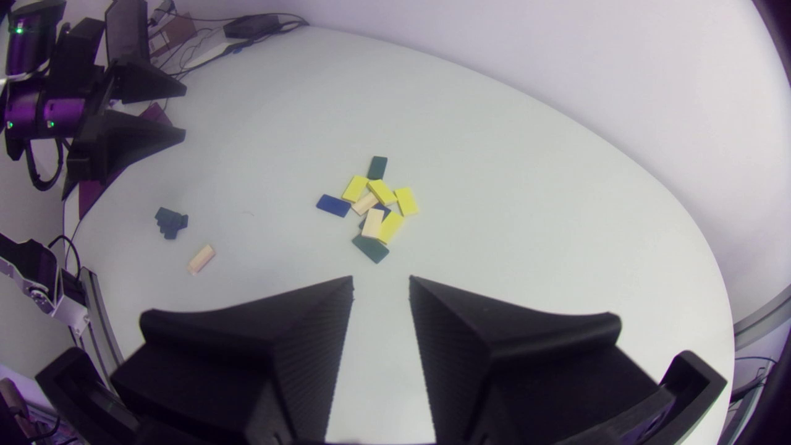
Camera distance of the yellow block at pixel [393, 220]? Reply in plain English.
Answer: I'd estimate 34.9 cm.
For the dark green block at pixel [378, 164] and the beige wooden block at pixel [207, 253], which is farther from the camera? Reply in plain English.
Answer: The more distant is the dark green block.
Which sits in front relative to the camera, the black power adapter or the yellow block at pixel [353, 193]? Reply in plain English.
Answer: The yellow block is closest.
